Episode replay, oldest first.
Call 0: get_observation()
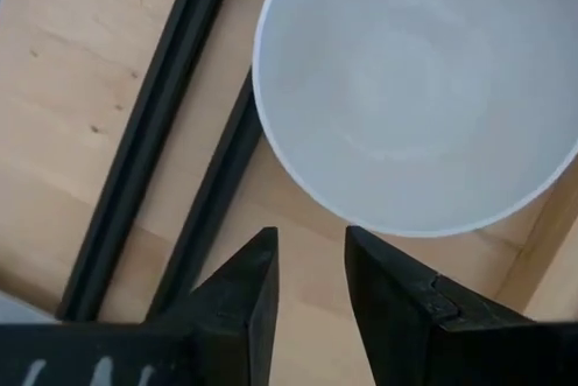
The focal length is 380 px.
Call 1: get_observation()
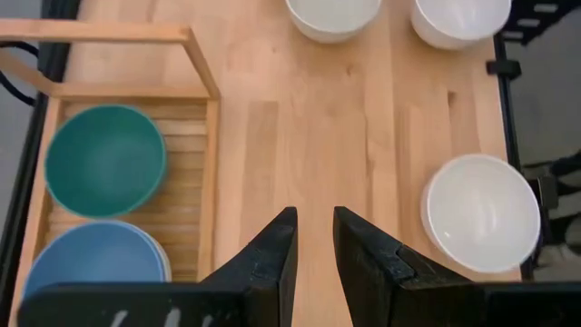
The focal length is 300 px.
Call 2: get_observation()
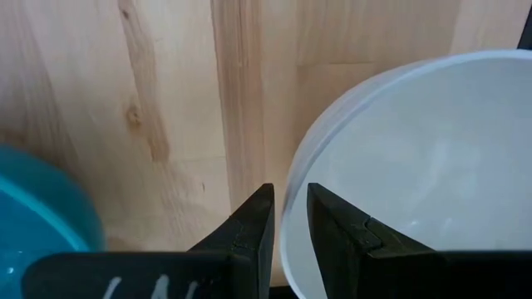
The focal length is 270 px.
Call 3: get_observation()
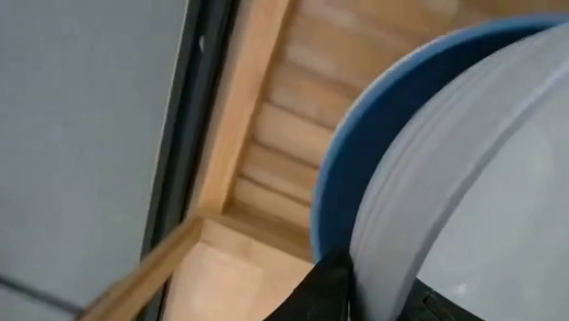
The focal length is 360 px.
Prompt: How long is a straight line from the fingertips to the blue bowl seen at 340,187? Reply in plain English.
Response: Close to 49mm.

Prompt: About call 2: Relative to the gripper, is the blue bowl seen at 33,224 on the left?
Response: yes

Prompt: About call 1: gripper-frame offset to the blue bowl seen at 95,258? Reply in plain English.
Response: You'd move 263mm left, 182mm down and 211mm forward.

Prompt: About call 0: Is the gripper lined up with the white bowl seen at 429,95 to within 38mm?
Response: no

